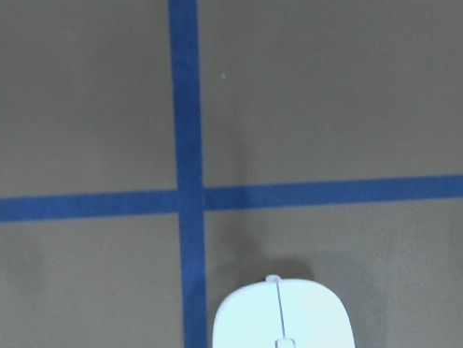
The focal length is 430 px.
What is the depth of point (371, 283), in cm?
18.8
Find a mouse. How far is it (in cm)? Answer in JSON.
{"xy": [284, 346], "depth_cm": 16.8}
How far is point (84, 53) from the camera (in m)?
0.153
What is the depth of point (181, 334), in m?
0.187
